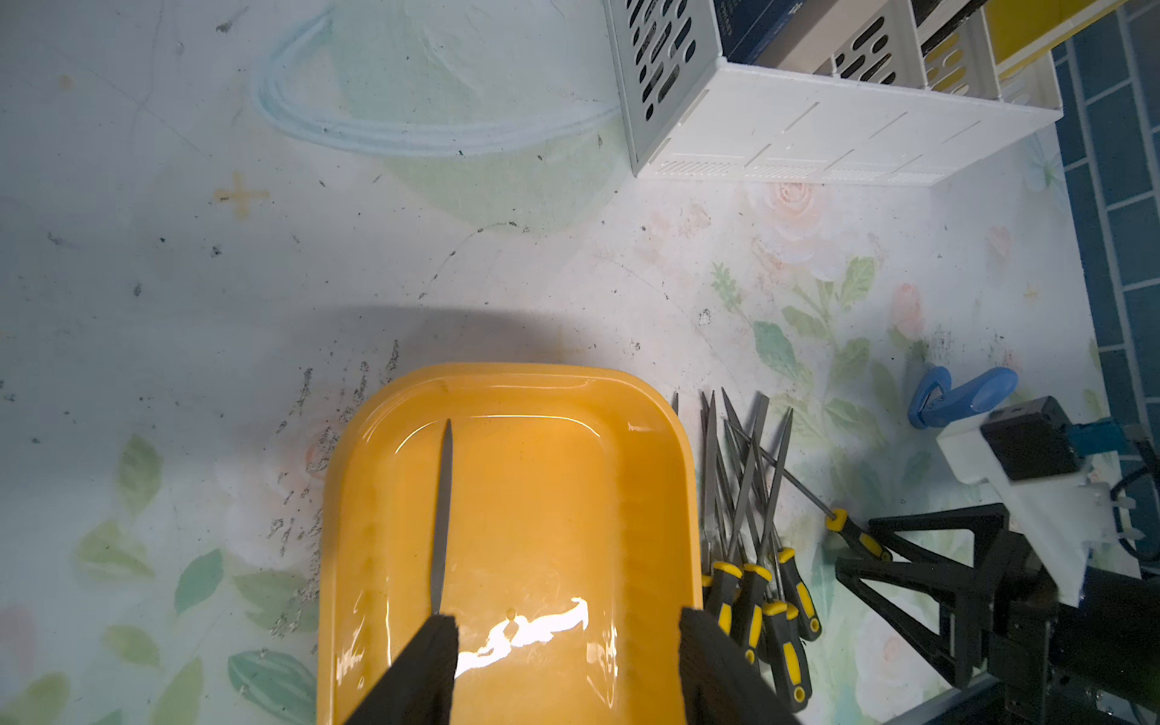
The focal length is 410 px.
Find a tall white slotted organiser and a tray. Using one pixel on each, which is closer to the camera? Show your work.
Tall white slotted organiser: at (896, 116), depth ≈ 27.2 cm
Tray: at (574, 577), depth ≈ 24.5 cm
Compare the depths: 24.5 < 27.2
Closer to the camera: tray
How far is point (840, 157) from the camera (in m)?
0.313
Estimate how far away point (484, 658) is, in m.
0.223
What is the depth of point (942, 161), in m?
0.345
